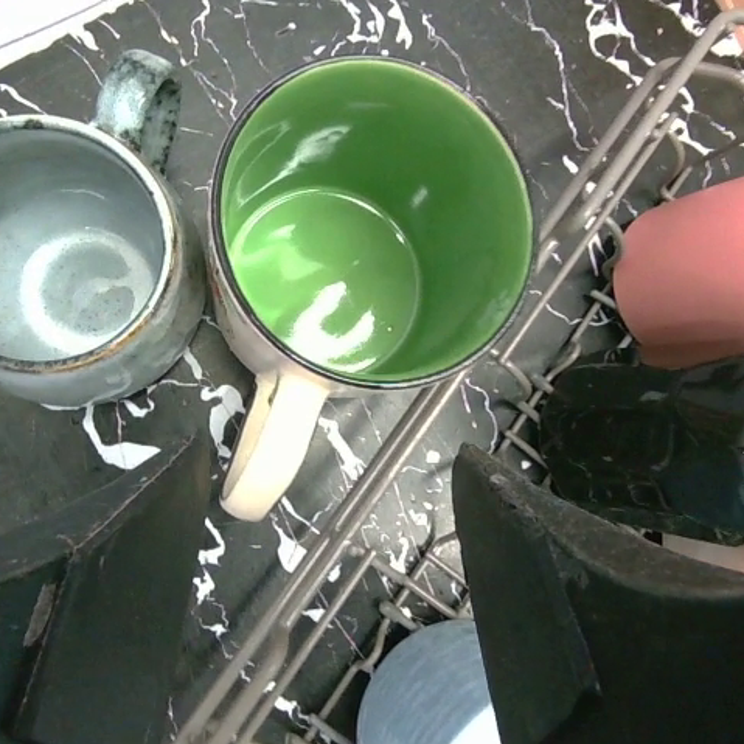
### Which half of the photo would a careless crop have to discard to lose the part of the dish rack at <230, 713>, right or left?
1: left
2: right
1

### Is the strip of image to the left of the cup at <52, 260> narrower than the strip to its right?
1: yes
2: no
1

